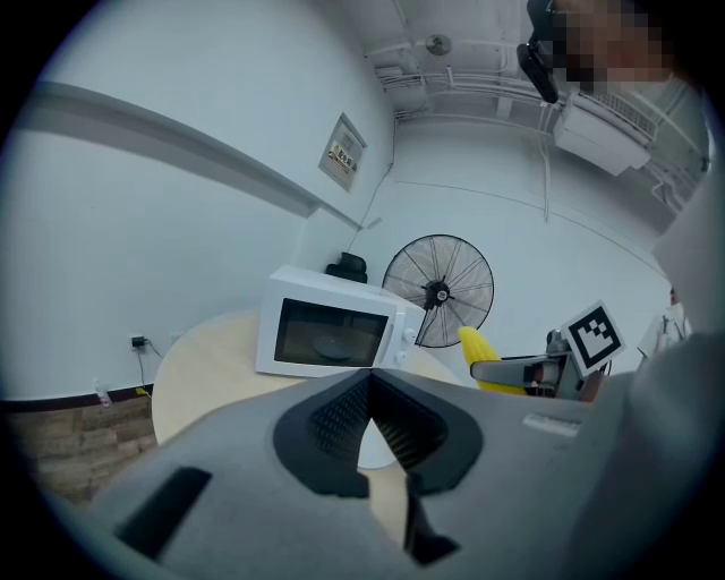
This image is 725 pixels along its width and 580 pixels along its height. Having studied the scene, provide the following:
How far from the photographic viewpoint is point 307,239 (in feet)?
4.360

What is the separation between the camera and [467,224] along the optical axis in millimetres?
1458

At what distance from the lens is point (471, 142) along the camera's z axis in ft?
4.545

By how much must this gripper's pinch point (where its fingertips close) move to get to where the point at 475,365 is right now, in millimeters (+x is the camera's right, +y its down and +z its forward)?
(134, 50, 82)

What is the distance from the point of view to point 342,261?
162.0 centimetres

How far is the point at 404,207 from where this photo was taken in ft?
5.649

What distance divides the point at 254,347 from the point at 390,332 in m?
0.416

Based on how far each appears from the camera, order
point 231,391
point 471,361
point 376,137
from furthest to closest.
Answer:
point 376,137 → point 231,391 → point 471,361

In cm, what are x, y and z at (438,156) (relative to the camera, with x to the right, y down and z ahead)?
(80.4, -145.5, 155.8)

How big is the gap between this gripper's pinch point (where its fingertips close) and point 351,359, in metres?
0.375

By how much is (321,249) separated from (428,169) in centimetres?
146.4

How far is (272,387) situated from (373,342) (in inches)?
11.14

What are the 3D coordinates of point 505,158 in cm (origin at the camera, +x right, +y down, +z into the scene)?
(146.7, -136.5, 124.6)

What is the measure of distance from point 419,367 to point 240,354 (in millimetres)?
643

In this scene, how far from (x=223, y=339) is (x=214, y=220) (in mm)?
754

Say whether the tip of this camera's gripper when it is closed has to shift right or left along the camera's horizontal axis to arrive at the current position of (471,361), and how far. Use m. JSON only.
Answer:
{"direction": "right", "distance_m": 0.139}

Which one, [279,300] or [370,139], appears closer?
[279,300]

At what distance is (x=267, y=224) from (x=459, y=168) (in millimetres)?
1909

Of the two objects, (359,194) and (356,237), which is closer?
(359,194)

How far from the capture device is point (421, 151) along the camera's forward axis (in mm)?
1639

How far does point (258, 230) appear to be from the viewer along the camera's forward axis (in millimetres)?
1010

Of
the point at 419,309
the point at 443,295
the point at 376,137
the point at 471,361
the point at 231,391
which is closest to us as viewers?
the point at 471,361

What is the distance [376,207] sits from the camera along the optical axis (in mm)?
1847

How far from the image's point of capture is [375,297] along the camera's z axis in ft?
1.503

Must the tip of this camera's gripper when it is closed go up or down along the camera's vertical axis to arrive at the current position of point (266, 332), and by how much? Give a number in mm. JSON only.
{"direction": "down", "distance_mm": 50}

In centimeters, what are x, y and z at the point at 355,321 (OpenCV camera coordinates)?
(-3.0, 8.7, 42.4)

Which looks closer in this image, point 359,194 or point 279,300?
point 279,300
